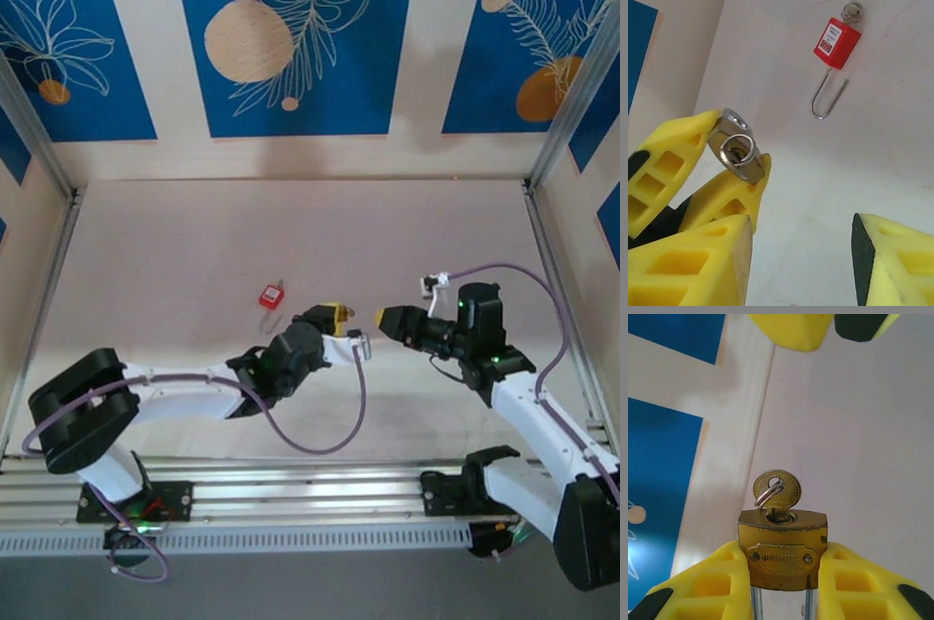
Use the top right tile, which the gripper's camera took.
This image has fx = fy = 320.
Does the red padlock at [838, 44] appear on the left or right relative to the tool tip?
right
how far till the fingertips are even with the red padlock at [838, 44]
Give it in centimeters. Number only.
26.6
